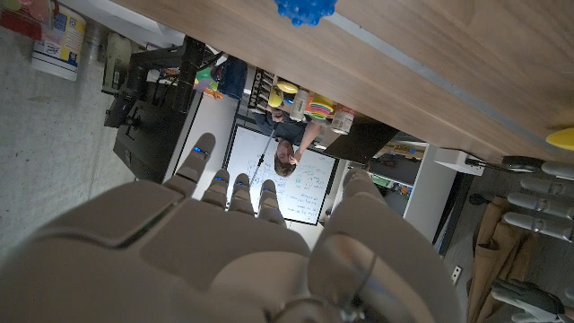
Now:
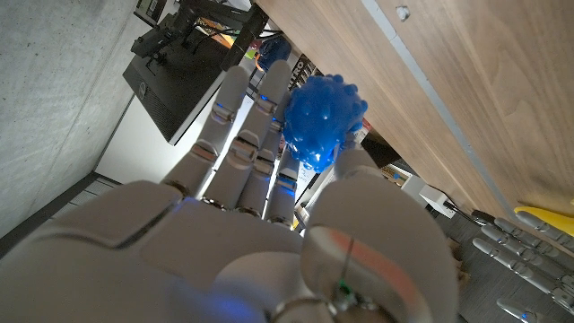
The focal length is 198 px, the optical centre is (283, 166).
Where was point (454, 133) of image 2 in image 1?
[429, 78]
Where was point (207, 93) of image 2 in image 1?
[181, 136]
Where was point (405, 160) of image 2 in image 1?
[403, 130]
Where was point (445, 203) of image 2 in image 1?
[467, 161]
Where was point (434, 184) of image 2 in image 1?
[446, 145]
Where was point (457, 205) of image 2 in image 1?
[483, 159]
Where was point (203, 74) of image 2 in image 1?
[173, 122]
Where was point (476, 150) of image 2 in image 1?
[465, 87]
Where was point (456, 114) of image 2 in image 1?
[418, 54]
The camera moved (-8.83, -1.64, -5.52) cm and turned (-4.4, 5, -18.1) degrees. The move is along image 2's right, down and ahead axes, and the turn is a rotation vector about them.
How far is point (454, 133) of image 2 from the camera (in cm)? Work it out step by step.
Same point in image 1: (429, 78)
Lens distortion: small, but non-square pixels can throw off triangulation
Depth ≈ 35.0 cm
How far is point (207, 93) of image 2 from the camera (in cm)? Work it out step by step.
Same point in image 1: (181, 136)
Lens distortion: small, but non-square pixels can throw off triangulation
Depth ≈ 68.0 cm
